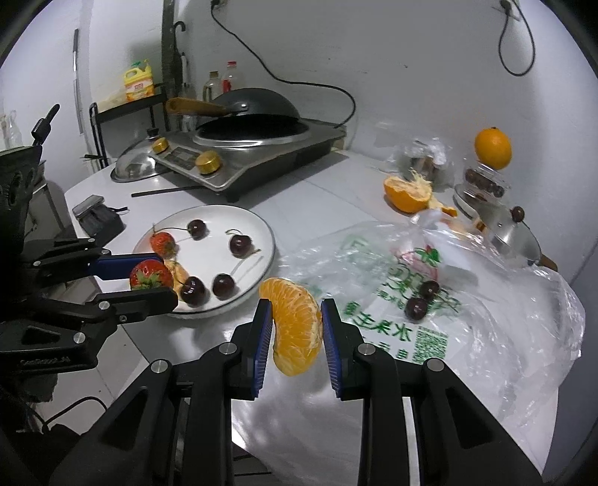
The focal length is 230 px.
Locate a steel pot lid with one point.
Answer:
(516, 235)

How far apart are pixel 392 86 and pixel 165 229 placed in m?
0.633

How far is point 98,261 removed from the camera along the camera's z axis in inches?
4.68

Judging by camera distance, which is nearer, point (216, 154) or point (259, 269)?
point (259, 269)

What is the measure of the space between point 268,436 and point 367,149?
0.700 m

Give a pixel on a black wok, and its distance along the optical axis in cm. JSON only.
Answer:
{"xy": [265, 102], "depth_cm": 48.1}

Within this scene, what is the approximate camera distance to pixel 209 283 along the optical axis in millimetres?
249

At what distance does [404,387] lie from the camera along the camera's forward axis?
0.062 metres

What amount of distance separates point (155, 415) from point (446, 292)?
0.300m

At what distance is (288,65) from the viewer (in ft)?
1.912

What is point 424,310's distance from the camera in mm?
217

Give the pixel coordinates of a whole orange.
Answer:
[492, 147]

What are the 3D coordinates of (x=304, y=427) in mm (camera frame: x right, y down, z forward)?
(7, 151, 146)

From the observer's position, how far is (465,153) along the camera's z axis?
1.512 feet

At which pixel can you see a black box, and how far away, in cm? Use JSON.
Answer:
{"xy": [99, 218], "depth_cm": 30.1}

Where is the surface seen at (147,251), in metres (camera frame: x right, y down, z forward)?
(-0.200, 0.009, 0.264)

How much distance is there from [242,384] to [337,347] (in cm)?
3.8

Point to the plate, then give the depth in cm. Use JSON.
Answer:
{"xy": [258, 224], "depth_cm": 29.6}

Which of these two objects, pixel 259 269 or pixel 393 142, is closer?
pixel 259 269

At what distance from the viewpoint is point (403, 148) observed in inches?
18.69

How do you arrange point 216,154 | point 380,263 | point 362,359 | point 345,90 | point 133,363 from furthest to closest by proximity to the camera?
point 345,90 → point 216,154 → point 380,263 → point 133,363 → point 362,359

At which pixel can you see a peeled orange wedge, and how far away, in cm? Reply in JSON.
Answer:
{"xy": [295, 325], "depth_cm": 10.8}

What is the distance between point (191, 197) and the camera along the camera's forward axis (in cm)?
40.5
